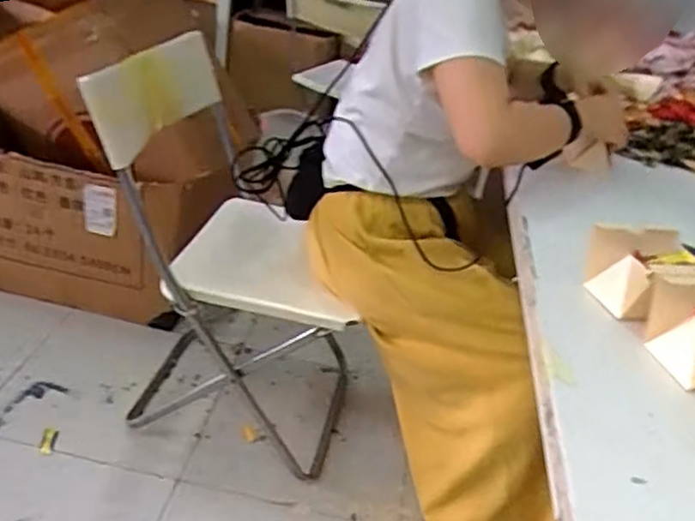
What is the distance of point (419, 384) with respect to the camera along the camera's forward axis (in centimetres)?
117.0

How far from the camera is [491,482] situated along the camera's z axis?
1.17 meters

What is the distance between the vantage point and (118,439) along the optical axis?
1323 millimetres

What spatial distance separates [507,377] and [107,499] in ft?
2.48

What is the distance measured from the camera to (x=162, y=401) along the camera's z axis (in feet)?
4.64

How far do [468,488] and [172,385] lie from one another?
68.2cm

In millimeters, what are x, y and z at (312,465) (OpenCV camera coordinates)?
(-72, 423, 1371)

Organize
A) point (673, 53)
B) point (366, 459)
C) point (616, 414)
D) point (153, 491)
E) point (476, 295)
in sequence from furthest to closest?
point (673, 53) → point (366, 459) → point (153, 491) → point (476, 295) → point (616, 414)

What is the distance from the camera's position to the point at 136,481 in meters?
1.26

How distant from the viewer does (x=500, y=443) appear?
111.4 centimetres

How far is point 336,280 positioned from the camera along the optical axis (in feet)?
3.80

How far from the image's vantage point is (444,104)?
100.9 centimetres

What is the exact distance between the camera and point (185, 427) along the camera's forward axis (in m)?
1.38

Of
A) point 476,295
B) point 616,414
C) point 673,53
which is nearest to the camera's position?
point 616,414

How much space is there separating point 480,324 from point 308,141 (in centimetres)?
50.8

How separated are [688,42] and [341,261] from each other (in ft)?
4.36

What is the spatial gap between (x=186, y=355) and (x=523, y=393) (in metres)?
0.81

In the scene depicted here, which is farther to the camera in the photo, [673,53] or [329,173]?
[673,53]

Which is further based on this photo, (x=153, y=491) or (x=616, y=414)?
(x=153, y=491)

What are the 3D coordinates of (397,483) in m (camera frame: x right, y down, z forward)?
(0.104, 0.464, 1.380)

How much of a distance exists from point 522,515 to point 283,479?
1.529ft

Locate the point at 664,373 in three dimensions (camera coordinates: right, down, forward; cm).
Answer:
(31.3, 11.2, 65.8)

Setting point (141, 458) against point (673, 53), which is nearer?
point (141, 458)
